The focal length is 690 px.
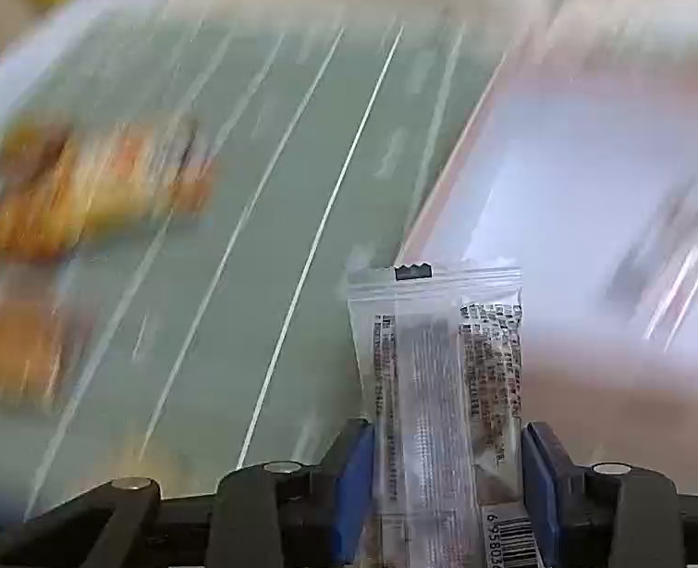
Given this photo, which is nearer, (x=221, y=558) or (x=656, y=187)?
(x=221, y=558)

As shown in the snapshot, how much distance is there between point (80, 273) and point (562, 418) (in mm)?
272

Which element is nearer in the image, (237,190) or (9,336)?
(9,336)

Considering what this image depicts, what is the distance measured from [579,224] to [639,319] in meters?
0.066

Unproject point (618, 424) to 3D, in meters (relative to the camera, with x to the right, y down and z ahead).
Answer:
(0.092, 0.049, 0.221)

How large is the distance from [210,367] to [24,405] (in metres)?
0.100

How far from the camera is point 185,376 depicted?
1.012ft

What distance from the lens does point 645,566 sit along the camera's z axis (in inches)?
2.58

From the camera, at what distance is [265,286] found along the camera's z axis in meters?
0.340

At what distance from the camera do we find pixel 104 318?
343 mm

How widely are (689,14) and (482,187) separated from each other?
13.04 inches

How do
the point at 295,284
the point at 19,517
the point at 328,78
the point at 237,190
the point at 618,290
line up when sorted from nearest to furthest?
the point at 19,517
the point at 618,290
the point at 295,284
the point at 237,190
the point at 328,78

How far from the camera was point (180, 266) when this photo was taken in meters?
0.360

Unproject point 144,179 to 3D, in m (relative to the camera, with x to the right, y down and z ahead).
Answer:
(-0.118, -0.059, 0.382)

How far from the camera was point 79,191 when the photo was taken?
377 millimetres

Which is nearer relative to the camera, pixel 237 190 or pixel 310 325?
pixel 310 325

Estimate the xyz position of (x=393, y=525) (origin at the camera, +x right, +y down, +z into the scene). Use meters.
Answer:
(0.008, 0.046, 0.125)

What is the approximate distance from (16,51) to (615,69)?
608mm

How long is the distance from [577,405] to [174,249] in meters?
0.237

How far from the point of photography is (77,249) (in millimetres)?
387

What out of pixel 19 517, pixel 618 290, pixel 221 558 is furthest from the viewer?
pixel 618 290

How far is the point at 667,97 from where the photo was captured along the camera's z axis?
0.319 m

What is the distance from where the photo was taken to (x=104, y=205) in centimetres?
37.5
